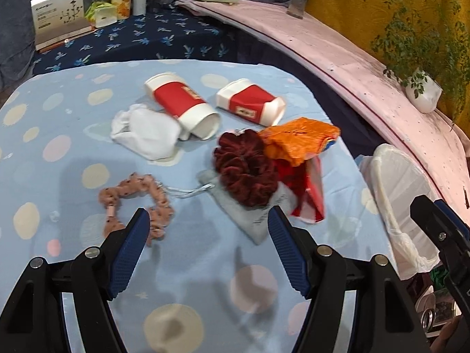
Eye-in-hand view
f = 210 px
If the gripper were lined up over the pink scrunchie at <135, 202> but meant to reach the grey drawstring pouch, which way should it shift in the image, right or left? right
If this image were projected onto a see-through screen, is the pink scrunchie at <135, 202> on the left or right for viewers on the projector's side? left
